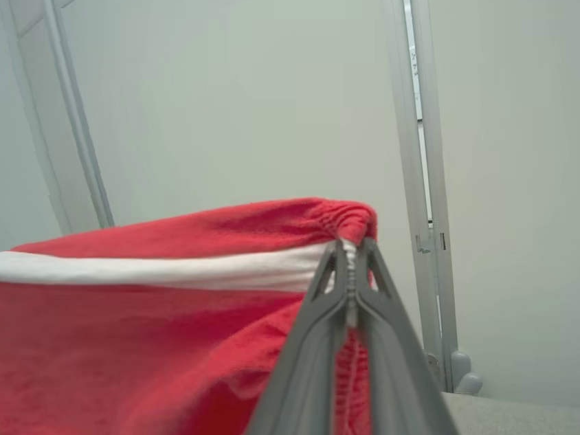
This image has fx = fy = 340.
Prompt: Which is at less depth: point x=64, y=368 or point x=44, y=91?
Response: Point x=64, y=368 is in front.

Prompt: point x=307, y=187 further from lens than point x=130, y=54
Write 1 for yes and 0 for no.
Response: 0

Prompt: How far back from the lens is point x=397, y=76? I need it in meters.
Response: It's roughly 0.568 m from the lens.

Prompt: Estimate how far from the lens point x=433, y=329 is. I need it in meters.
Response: About 0.646 m from the camera.

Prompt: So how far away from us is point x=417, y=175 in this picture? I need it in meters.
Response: Approximately 0.587 m.

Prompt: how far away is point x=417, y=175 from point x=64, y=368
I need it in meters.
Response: It comes to 0.550 m.

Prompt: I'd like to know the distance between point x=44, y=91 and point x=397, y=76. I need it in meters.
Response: Just about 1.039 m.

